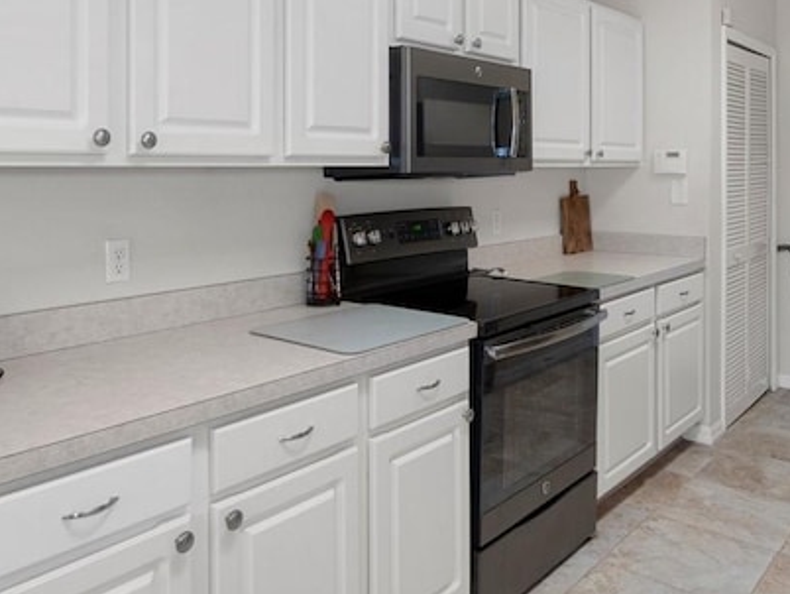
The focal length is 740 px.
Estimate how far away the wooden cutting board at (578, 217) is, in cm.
389.6
